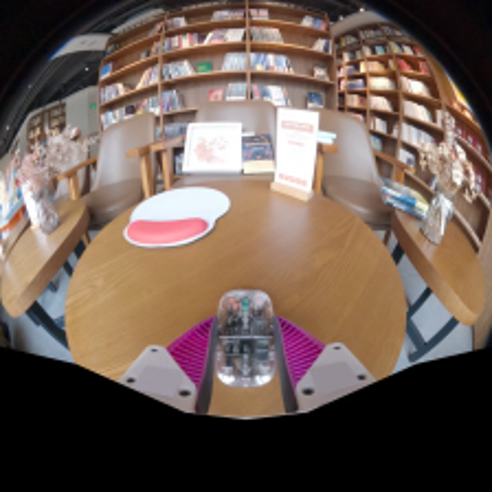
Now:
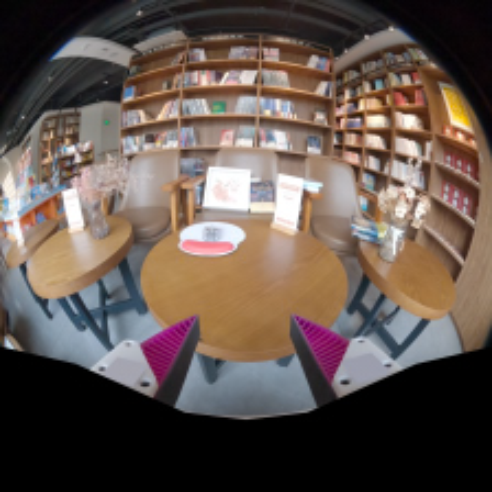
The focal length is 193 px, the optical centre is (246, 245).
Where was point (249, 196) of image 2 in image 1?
[241, 154]
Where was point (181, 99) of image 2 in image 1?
[161, 65]
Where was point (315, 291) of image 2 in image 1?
[359, 312]
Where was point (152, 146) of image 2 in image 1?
[132, 116]
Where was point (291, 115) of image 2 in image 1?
[286, 69]
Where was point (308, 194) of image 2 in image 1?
[320, 146]
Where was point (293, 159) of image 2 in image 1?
hidden
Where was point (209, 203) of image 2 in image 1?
[191, 166]
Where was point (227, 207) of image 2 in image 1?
[213, 169]
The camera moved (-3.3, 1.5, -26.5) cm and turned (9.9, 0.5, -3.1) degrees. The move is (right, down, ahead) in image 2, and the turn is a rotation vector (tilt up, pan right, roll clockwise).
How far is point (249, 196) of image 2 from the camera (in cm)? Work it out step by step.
Match in image 1: (241, 154)
Lens distortion: too large to triangulate
Estimated depth: about 122.5 cm
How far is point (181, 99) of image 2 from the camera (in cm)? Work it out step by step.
Match in image 1: (161, 65)
Lens distortion: too large to triangulate
Estimated depth: about 160.2 cm
